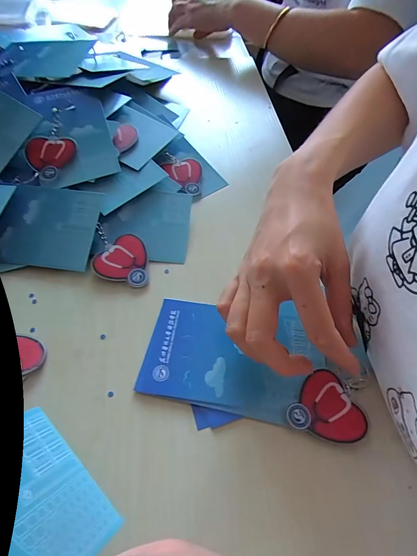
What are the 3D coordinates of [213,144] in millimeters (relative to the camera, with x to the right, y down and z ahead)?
(11, -298, 732)

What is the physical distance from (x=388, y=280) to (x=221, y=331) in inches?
5.16

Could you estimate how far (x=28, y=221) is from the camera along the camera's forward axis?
1.026 ft

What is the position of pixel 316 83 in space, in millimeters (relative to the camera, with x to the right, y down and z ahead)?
(240, -430, 728)

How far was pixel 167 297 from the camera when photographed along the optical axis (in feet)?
0.938

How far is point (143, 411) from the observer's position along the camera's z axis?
23.4 centimetres

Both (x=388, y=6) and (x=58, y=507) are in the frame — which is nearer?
(x=58, y=507)

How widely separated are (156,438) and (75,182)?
0.821ft

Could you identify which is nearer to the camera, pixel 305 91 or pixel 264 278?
pixel 264 278

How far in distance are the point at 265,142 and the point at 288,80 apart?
0.144 metres

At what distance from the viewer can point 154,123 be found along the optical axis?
1.305 feet

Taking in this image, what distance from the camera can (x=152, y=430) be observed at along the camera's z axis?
0.229m

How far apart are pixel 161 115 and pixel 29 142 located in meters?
0.165

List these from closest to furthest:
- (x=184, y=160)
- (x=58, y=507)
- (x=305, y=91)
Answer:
(x=58, y=507), (x=184, y=160), (x=305, y=91)

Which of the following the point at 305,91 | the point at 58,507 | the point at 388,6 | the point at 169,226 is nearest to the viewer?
the point at 58,507

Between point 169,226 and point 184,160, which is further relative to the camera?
point 184,160

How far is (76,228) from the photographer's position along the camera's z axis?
1.016ft

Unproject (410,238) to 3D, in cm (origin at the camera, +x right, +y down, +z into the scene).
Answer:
(11.1, -2.1, 18.0)

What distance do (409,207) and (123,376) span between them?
0.720 feet

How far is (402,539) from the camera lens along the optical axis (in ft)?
0.645

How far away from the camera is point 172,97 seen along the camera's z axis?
22.32 inches

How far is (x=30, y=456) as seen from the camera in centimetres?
16.7

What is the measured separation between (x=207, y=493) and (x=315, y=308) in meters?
0.136
